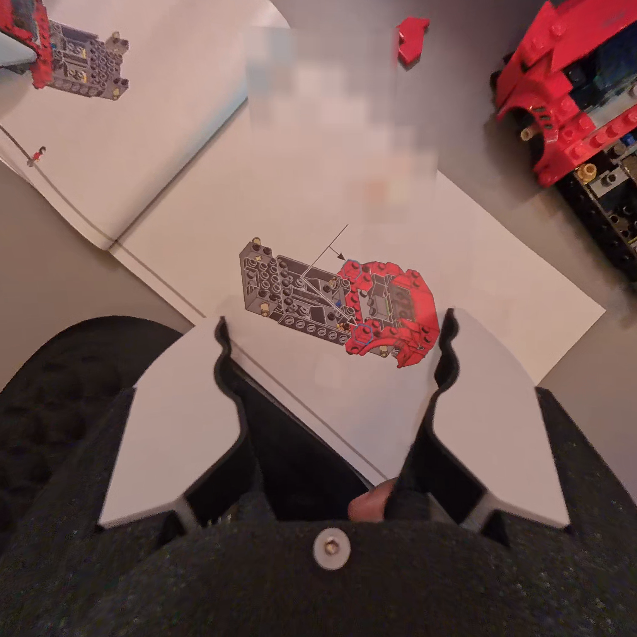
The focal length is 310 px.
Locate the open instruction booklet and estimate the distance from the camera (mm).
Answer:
[468, 275], 139 mm

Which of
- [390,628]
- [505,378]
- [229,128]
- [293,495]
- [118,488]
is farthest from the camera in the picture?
[229,128]

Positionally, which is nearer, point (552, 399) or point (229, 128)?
point (552, 399)

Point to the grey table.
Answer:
(468, 2)

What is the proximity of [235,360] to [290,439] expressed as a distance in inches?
1.73

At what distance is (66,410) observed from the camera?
13.1 centimetres

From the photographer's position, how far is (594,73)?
0.118 metres

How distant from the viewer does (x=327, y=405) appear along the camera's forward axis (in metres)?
0.140

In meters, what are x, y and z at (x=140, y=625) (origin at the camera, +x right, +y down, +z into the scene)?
(-0.024, 0.042, 0.041)

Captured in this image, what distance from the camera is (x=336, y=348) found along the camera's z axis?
0.464 ft

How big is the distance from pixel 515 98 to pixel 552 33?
2.0 cm

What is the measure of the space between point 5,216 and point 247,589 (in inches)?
7.72

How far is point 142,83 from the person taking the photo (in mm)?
155

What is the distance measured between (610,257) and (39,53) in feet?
0.909

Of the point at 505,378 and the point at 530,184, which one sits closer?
the point at 505,378

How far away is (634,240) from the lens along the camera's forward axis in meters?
0.131

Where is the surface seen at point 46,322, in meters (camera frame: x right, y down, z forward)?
(-0.125, 0.003, 0.153)

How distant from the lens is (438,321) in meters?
0.139

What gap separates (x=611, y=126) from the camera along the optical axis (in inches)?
4.92
